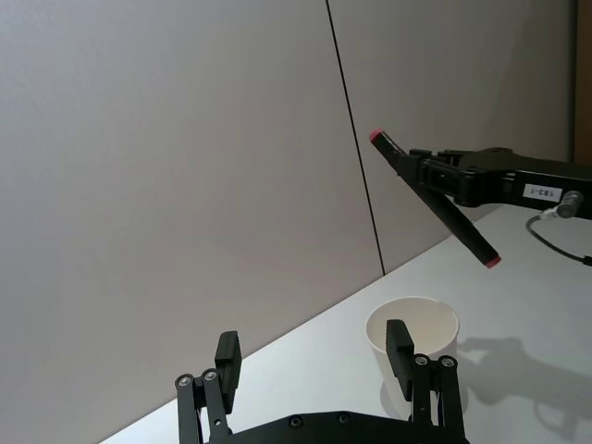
How far does the open cup seen at <435, 319> lie from the point of view of this shot? (in centimeters)
The camera is 37.7 cm from the open cup seen at <435, 319>.
Tell me the distance between the camera and the spot at <575, 78>. (in centimeters)
82.8 cm.
How far is the spot at <216, 123> from me, looking through this camera? (in centimeters)
Looks like 47.4 cm.
